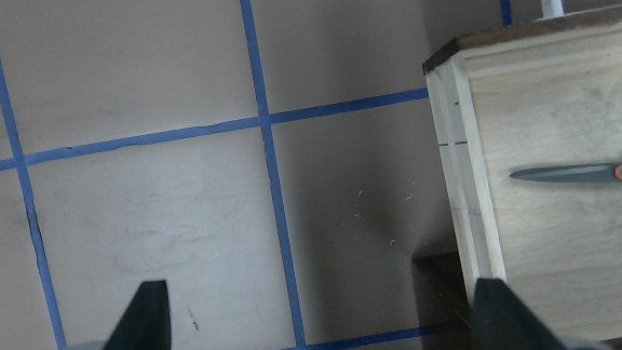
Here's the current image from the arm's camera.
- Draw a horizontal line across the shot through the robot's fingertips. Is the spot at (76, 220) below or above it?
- Above.
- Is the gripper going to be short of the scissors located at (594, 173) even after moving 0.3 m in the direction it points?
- No.
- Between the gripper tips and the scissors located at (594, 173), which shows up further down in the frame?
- The gripper tips.
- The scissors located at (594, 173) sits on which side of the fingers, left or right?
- Right.
